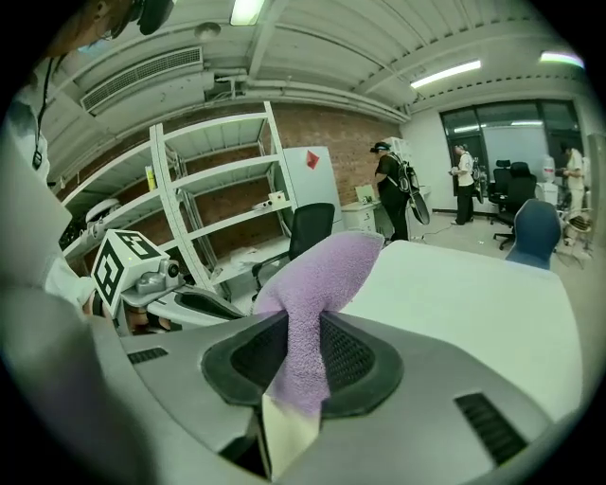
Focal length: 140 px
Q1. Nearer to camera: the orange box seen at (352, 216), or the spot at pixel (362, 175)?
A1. I'd need a view that shows the orange box, and this one doesn't.

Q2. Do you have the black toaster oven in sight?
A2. No.

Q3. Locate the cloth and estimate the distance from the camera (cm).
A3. (316, 275), 11 cm

